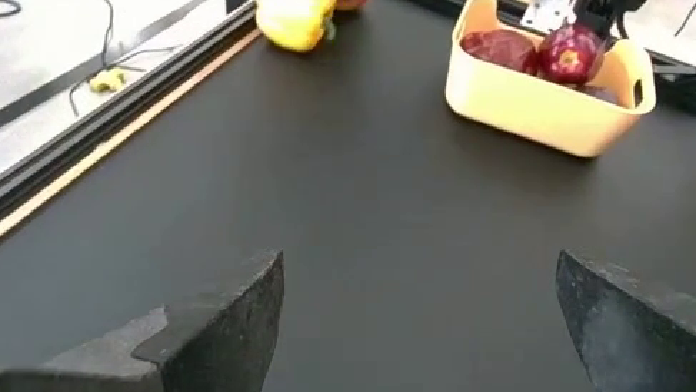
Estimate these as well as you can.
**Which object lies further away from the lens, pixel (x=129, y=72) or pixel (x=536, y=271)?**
Pixel (x=129, y=72).

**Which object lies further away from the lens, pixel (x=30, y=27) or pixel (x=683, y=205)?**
Pixel (x=30, y=27).

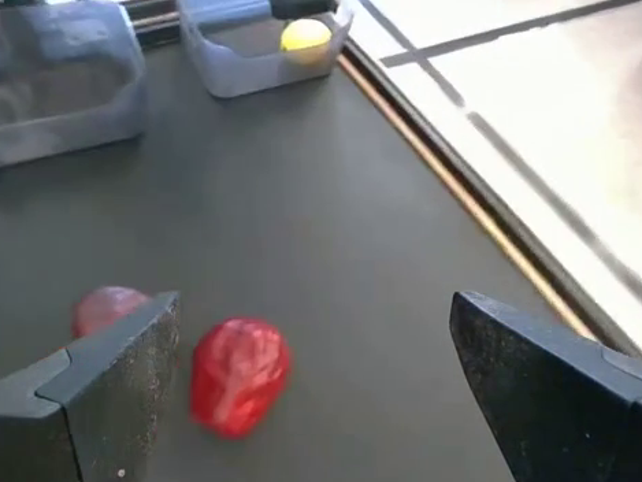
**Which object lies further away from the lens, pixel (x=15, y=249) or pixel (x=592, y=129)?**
Pixel (x=592, y=129).

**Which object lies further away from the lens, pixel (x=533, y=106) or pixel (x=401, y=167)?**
Pixel (x=533, y=106).

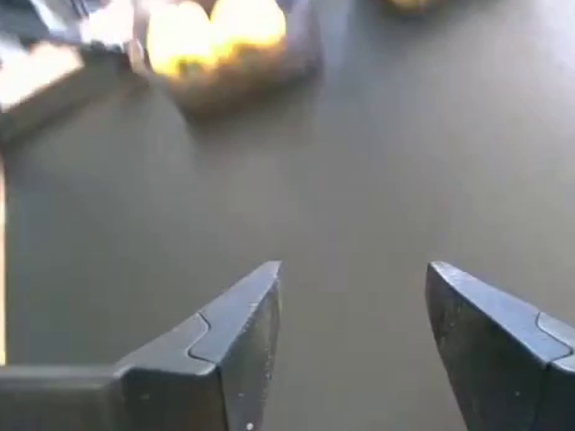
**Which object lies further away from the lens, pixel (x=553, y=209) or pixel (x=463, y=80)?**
Pixel (x=463, y=80).

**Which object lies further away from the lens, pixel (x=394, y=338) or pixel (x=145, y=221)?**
Pixel (x=145, y=221).

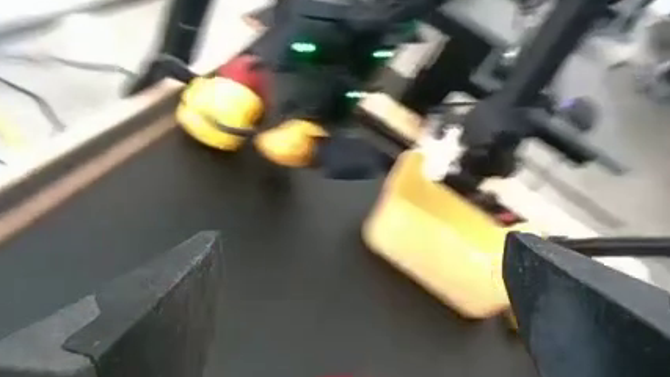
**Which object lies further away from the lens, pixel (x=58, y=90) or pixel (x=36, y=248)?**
Pixel (x=58, y=90).

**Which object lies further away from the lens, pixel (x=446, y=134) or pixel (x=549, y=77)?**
Pixel (x=446, y=134).

